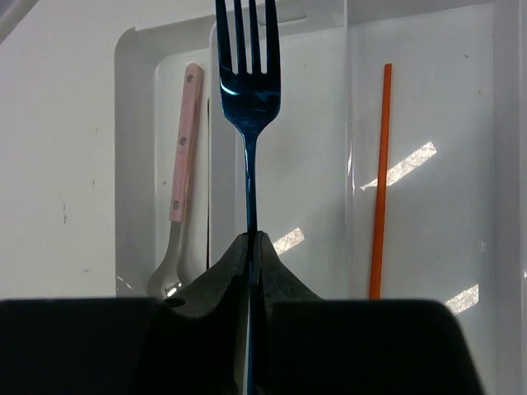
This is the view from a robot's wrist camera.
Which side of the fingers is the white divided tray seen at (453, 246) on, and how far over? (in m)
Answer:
0.115 m right, more or less.
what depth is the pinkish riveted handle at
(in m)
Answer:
0.239 m or so.
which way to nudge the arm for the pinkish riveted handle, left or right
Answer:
That's left.
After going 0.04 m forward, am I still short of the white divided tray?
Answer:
no
